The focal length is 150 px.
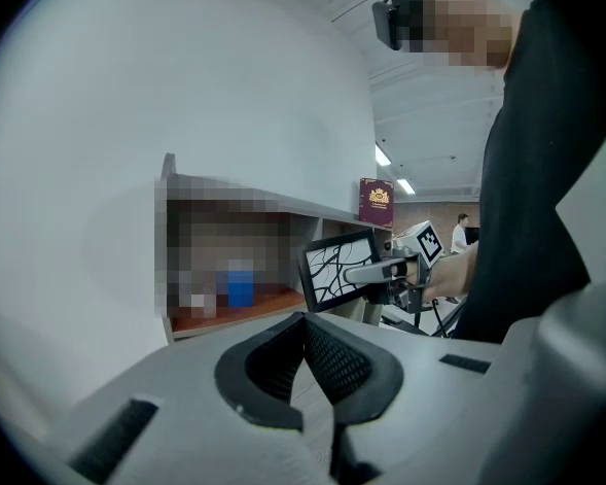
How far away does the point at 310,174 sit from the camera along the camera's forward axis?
0.51 metres

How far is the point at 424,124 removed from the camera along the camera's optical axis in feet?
5.26

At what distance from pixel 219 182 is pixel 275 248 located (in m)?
0.23

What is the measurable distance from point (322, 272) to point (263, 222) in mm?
238

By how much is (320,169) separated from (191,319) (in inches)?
22.67

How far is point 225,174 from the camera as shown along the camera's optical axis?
0.33 meters

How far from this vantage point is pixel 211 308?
0.26m

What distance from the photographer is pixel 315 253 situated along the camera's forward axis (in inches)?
9.96

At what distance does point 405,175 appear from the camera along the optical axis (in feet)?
11.14

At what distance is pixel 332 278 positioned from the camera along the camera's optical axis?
257 millimetres

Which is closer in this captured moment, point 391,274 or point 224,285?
point 391,274

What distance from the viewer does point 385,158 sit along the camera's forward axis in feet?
6.83

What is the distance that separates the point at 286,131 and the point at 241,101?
163mm

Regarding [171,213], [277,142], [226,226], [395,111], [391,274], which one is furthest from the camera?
[395,111]

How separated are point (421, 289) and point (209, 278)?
0.45 m

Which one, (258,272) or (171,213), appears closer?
(171,213)

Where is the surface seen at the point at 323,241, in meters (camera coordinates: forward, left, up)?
(0.258, -0.034, 0.002)

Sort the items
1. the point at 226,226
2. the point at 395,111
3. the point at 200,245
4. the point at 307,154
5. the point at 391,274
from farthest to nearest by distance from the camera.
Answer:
the point at 395,111
the point at 307,154
the point at 226,226
the point at 200,245
the point at 391,274

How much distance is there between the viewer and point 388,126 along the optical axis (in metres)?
1.89

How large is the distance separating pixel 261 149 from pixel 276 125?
0.347 feet

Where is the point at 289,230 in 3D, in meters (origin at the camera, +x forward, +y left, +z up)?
(0.453, 0.039, 0.036)

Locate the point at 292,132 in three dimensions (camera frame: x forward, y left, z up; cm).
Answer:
(43.7, 3.3, 35.7)

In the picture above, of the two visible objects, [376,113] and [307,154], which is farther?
[376,113]
